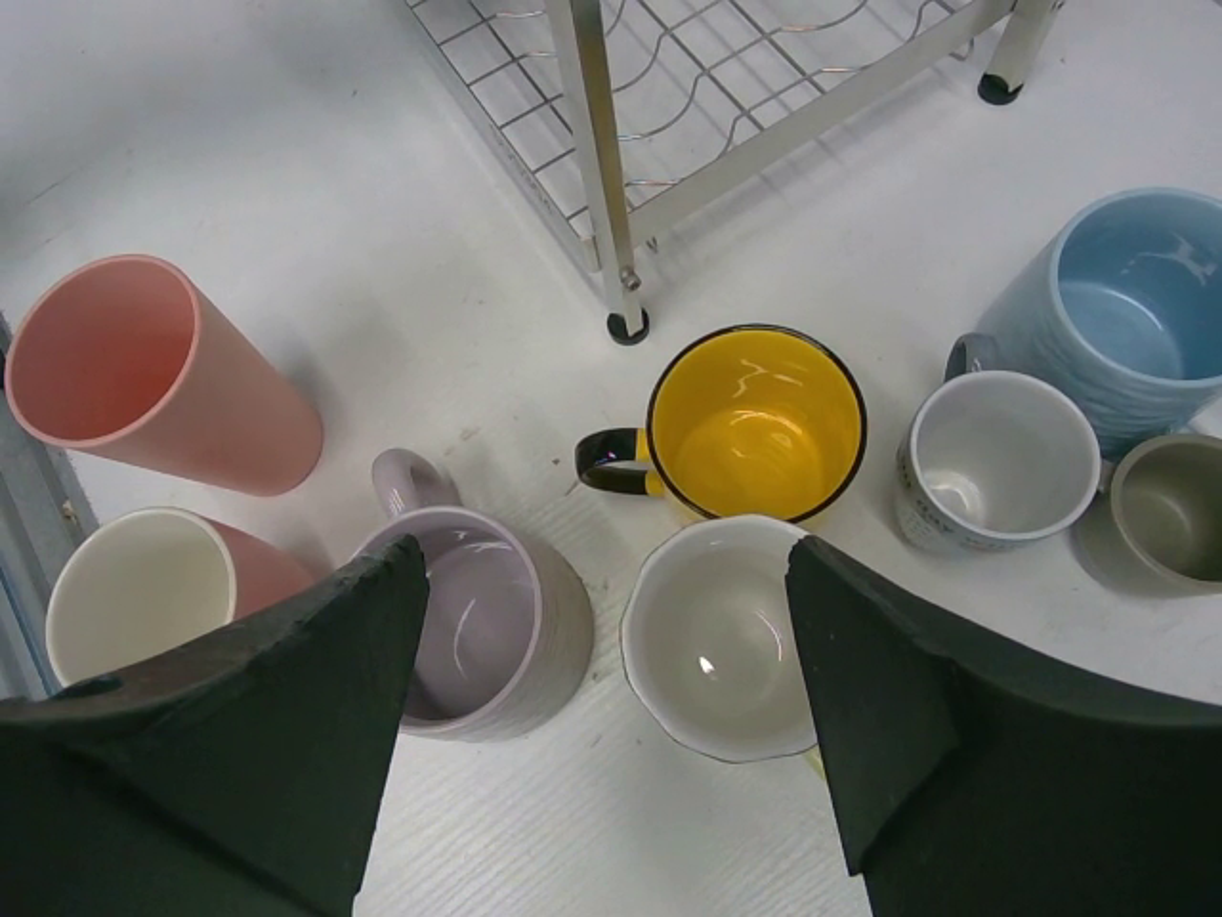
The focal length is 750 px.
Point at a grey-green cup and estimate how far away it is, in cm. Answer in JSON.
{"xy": [1152, 526], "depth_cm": 34.1}
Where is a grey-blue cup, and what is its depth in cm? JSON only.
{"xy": [1114, 314], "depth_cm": 37.3}
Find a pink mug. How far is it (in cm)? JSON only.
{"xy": [128, 371], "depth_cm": 35.2}
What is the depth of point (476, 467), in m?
0.402
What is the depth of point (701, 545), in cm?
26.9
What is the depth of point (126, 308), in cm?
33.5
